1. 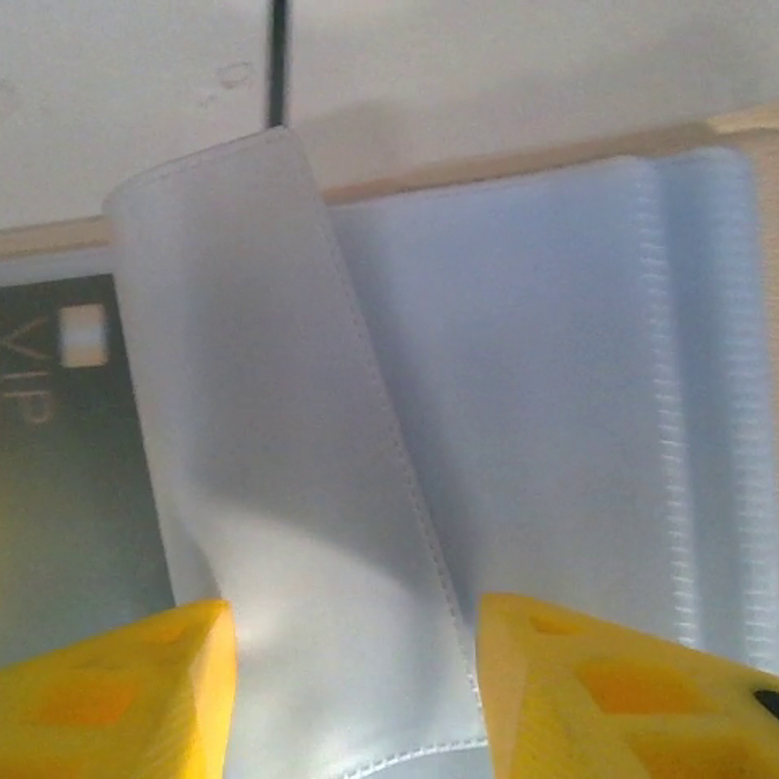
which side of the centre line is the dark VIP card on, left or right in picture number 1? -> left
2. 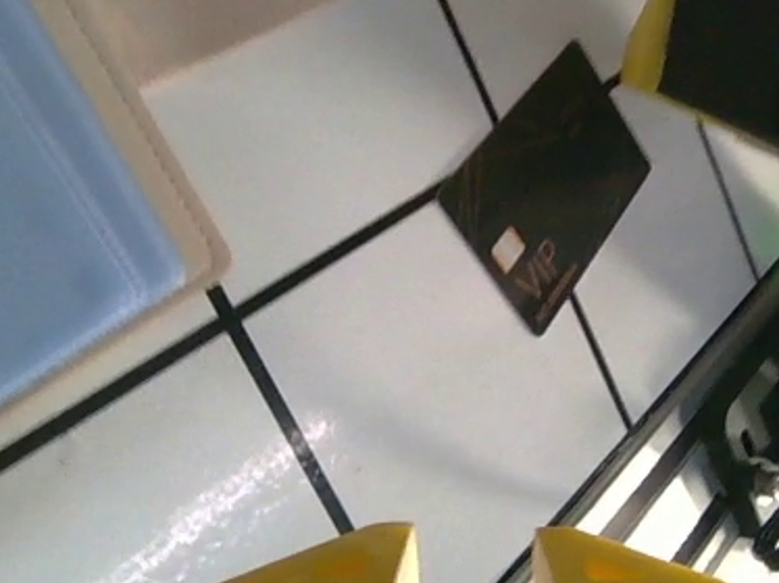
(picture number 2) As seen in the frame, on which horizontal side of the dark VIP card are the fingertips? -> left
